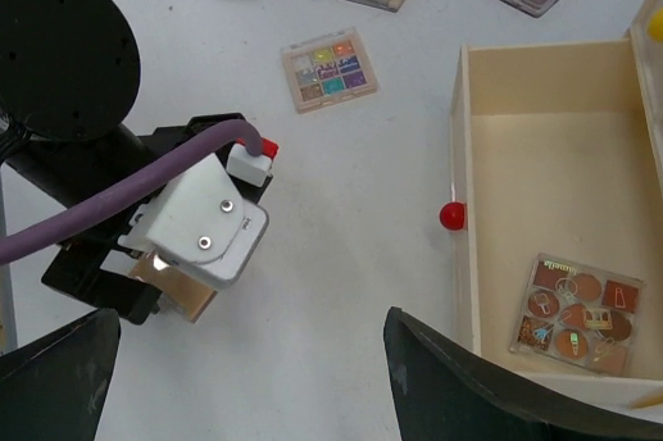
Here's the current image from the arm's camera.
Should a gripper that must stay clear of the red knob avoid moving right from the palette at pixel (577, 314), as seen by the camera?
no
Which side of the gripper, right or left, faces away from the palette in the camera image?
left
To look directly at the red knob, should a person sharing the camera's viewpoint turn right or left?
right
